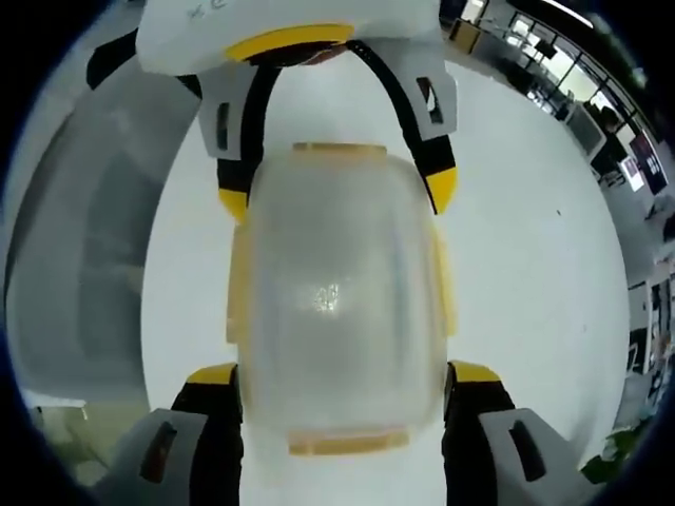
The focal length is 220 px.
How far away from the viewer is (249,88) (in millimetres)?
75

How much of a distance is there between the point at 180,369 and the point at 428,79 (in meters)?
0.270

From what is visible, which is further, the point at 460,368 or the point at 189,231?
the point at 189,231

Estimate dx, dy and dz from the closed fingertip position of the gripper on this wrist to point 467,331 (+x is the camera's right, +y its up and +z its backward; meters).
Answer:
(0.108, -0.013, -0.051)

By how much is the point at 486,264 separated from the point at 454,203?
0.074m

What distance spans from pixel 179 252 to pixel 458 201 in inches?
11.69

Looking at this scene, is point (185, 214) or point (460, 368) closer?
point (460, 368)

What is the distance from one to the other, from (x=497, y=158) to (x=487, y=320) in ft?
0.810

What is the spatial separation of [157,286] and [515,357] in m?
0.383

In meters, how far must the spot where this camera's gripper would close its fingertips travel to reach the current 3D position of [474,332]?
0.128

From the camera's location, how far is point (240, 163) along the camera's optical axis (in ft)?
0.370

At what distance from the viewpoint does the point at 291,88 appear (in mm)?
262

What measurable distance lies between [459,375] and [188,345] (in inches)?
8.07

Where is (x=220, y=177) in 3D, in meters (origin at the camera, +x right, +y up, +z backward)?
(-0.075, 0.051, -0.119)

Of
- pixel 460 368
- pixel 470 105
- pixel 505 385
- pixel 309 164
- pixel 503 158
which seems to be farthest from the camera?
pixel 470 105

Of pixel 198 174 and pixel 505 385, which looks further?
pixel 198 174

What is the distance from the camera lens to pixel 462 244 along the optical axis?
20.4 cm

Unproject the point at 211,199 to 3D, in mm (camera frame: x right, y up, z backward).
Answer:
(-133, 61, -197)

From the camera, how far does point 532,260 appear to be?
0.685 feet

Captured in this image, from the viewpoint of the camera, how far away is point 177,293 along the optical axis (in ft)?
0.548

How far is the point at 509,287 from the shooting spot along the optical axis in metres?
0.195

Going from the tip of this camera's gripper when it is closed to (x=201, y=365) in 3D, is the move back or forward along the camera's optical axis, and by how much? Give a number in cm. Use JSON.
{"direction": "forward", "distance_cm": 2.4}

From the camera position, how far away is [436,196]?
0.122m

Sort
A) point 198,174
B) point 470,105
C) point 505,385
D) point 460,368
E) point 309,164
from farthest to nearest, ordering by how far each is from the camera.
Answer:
point 470,105
point 198,174
point 505,385
point 309,164
point 460,368

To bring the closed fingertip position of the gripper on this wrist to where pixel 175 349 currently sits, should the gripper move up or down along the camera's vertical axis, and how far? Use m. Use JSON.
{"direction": "down", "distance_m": 0.028}

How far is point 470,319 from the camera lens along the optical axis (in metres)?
0.182

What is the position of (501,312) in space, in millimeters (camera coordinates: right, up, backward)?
(169, -56, -186)
